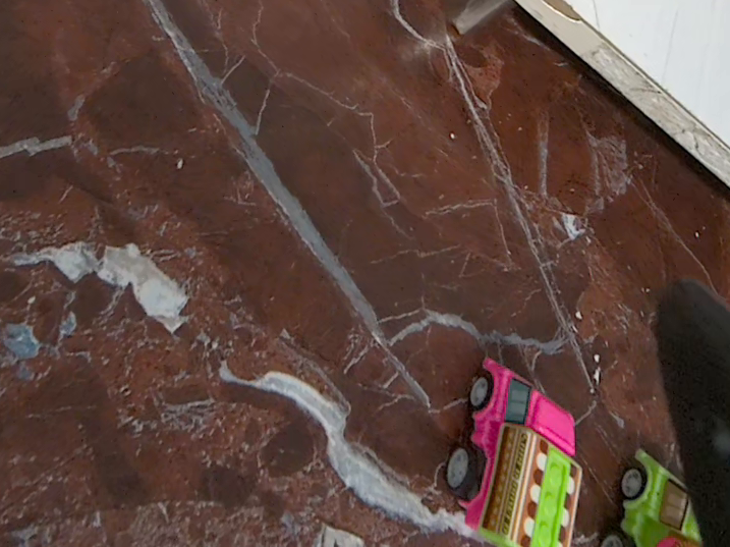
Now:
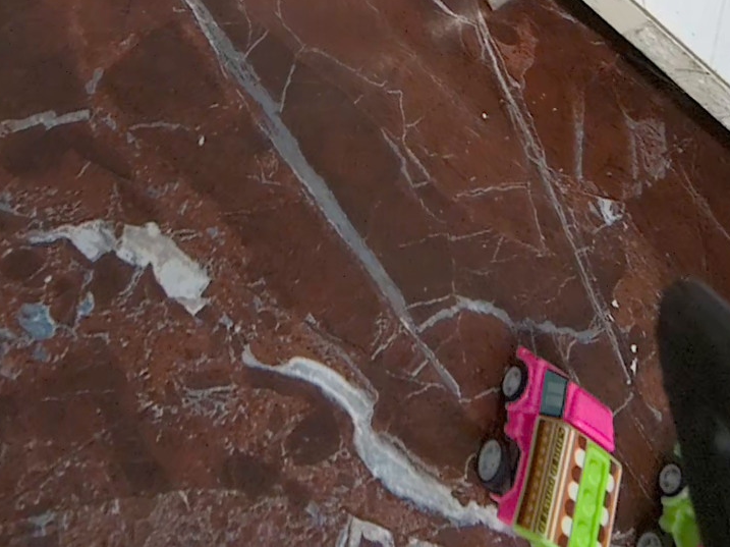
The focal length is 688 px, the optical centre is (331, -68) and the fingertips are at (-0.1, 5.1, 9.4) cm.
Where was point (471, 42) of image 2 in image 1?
[440, 65]
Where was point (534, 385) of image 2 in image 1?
[499, 394]
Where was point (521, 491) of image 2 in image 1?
[487, 496]
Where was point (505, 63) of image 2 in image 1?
[472, 85]
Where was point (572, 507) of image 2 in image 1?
[534, 509]
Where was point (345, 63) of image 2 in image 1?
[318, 87]
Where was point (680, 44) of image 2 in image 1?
[634, 65]
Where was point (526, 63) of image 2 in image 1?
[492, 85]
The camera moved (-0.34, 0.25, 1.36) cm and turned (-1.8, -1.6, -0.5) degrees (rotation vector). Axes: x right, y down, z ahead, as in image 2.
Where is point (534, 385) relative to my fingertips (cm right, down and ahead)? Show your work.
Same point in image 1: (499, 394)
Lens distortion: small
Without the rotation = (499, 394) rotated by (1.8, 1.6, 0.5) degrees = (512, 368)
Disparity in x = 512 - 534 = -22 px
Pixels from centre = 512 - 331 = 181 px
Depth = (focal length * move right - pixels from centre * move ahead) / disparity = (688 * (-0.34) - 181 * 1.36) / (-22) = (-233.92 - 246.16) / (-22) = -480.08 / (-22) = 21.8 cm
Right of the camera ≈ 6.4 cm
Down from the camera ≈ 13.4 cm
From the fingertips = (right, down, depth) - fingertips = (6.4, 13.4, 21.8) - (-0.1, 5.1, 9.4) = (6.5, 8.3, 12.4) cm
Is that point where the fingertips would close? no
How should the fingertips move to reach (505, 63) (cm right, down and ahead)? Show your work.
Same point in image 1: (472, 85)
Lens distortion: small
Without the rotation = (472, 85) rotated by (1.8, 1.6, 0.5) degrees = (490, 65)
Disparity in x = 490 - 505 = -15 px
Pixels from centre = 490 - 331 = 159 px
Depth = (focal length * move right - pixels from centre * move ahead) / disparity = (688 * (-0.34) - 159 * 1.36) / (-15) = (-233.92 - 216.24) / (-15) = -450.16 / (-15) = 30.0 cm
Right of the camera ≈ 7.6 cm
Down from the camera ≈ 5.3 cm
From the fingertips = (right, down, depth) - fingertips = (7.6, 5.3, 30.0) - (-0.1, 5.1, 9.4) = (7.7, 0.2, 20.6) cm
Is that point where the fingertips would close? no
